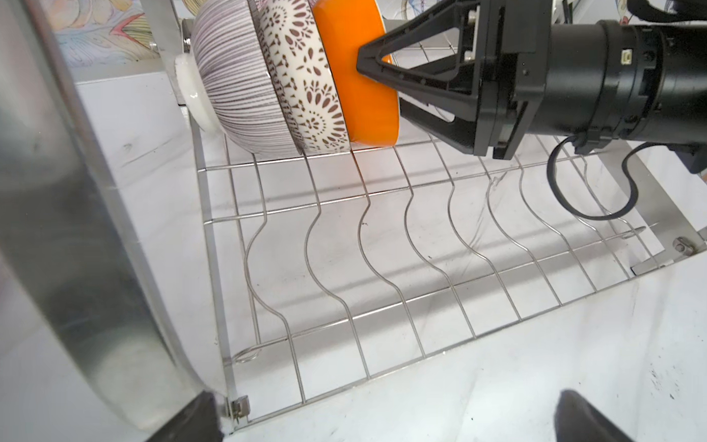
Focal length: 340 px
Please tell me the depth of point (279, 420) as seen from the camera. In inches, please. Estimated at 8.9 inches.
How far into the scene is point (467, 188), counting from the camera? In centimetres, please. Depth: 33.1 centimetres.
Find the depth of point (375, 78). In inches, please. That's 8.0 inches.
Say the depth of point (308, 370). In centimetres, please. Somewhere near 24.1 centimetres.
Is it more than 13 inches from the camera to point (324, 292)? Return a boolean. false
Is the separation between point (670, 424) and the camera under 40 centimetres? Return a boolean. true
